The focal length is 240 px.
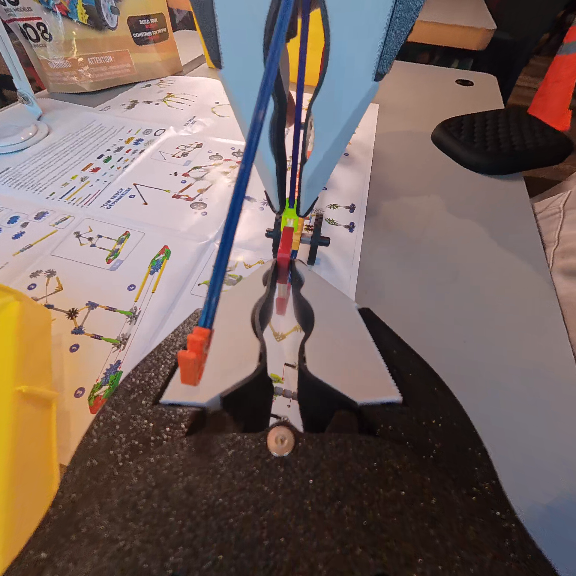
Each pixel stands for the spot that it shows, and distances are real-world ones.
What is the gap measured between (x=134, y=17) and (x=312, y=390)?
0.615 meters

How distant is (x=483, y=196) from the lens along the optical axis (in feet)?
0.957

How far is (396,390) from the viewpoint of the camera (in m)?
0.067

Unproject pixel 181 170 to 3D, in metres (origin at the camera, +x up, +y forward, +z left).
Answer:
(0.148, 0.304, 0.134)

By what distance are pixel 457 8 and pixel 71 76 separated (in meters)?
0.832

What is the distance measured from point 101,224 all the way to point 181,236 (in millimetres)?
85

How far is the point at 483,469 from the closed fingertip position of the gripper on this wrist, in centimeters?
12.2

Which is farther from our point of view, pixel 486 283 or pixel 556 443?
pixel 486 283

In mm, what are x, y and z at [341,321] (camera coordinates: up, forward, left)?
(-12, 91, -20)

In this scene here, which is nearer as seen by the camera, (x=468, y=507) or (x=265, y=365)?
(x=468, y=507)

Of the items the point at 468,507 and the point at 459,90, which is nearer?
the point at 468,507

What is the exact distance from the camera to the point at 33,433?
0.119 m

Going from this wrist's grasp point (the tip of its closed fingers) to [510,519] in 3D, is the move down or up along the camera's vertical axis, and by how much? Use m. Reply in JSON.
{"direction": "down", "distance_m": 0.057}

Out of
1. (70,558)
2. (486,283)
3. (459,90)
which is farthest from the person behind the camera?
(459,90)

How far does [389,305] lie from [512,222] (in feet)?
0.632

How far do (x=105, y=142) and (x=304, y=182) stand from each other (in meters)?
0.365

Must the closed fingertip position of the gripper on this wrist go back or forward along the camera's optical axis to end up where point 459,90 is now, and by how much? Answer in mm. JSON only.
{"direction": "forward", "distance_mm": 307}

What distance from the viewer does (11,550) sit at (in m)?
0.092

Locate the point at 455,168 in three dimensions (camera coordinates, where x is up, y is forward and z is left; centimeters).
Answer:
(15.8, 32.1, -22.2)

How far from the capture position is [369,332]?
0.086 metres

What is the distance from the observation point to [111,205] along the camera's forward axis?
0.867ft

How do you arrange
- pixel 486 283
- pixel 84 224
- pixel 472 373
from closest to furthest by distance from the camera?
pixel 472 373 → pixel 486 283 → pixel 84 224

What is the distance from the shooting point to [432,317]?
20.2 centimetres

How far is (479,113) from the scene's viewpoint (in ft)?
1.195

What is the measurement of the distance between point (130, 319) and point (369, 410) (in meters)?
0.198

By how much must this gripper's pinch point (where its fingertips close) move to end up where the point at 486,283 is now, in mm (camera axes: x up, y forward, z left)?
(-10, 70, -183)

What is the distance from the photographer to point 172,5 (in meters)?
0.595
